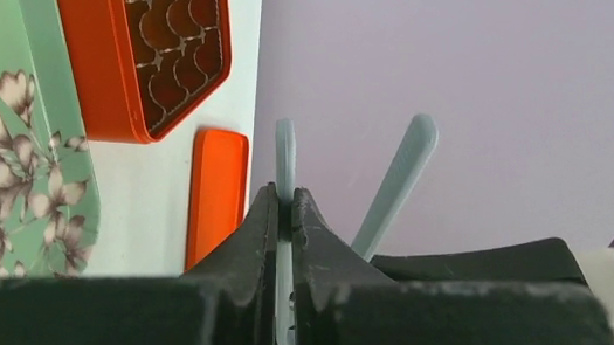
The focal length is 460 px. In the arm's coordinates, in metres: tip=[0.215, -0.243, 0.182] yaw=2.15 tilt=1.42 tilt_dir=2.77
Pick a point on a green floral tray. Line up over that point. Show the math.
Green floral tray: at (7, 200)
Spot straight below the gripper: (284, 196)
Error right in the image ≈ 0.066 m, ignoring height (the point only appears left of the landing spot because of the viewpoint)
Error up in the image ≈ -0.040 m
Image right, in the arm's axes = (cos(yaw), sin(yaw)) = (cos(2.15), sin(2.15)) = (-0.547, 0.837)
Image up, in the arm's axes = (-sin(yaw), cos(yaw)) = (-0.837, -0.547)
Move = error right * image right + error up * image up = 0.066 * (-0.547, 0.837) + (-0.040) * (-0.837, -0.547) = (-0.003, 0.077) m
Target = tip + move = (0.215, -0.243) + (-0.003, 0.077) = (0.212, -0.166) m
Length of the move = sqrt((-0.003)^2 + 0.077^2) = 0.077 m
Lined up before moving (within 0.02 m)? 0.077 >= 0.02, so no
